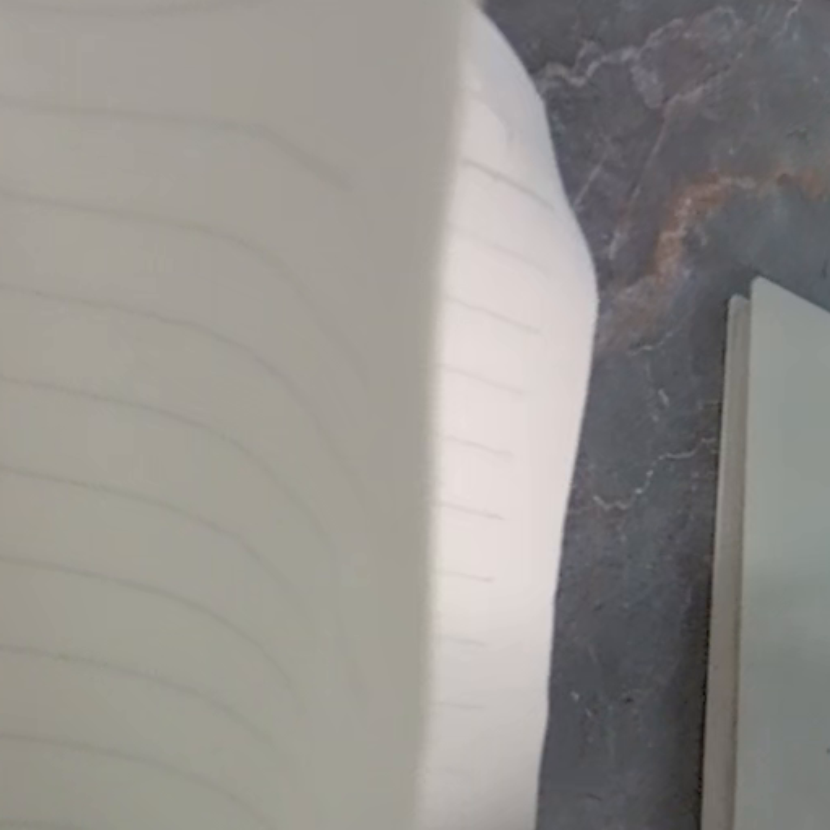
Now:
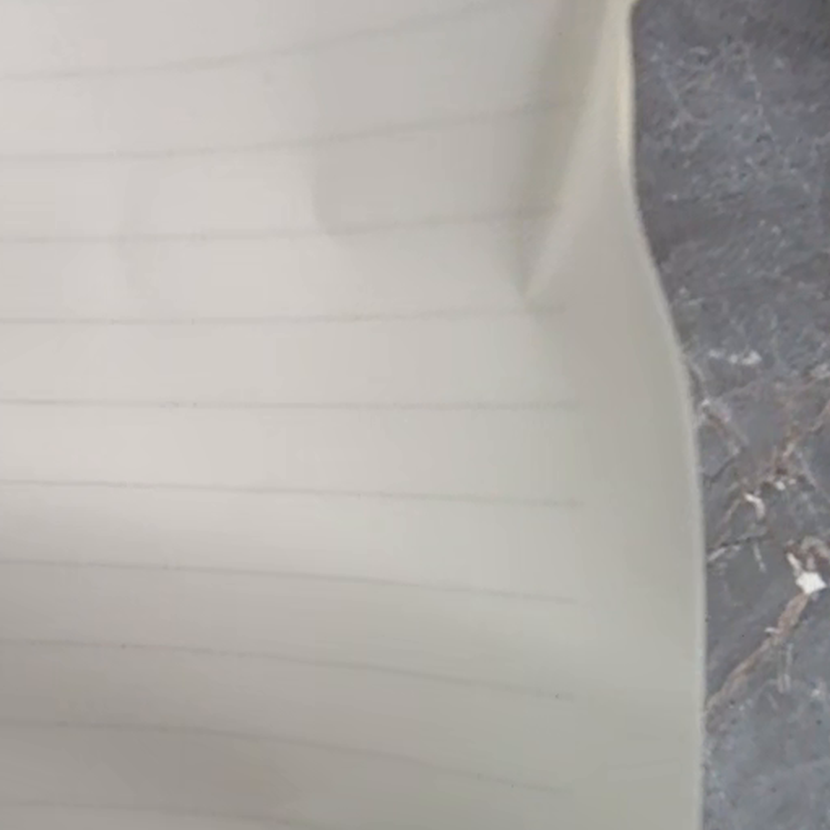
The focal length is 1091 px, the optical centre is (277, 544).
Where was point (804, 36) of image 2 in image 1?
[666, 809]
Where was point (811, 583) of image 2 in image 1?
out of view
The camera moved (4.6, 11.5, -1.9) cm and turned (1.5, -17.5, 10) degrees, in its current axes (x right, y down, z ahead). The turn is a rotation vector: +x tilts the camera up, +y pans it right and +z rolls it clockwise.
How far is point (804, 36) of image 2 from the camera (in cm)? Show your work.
In image 1: (666, 809)
Lens distortion: small, but non-square pixels can throw off triangulation
Estimated depth ≈ 18.9 cm
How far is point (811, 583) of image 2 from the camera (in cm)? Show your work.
In image 1: out of view, so can't triangulate
Estimated depth ≈ 17.7 cm
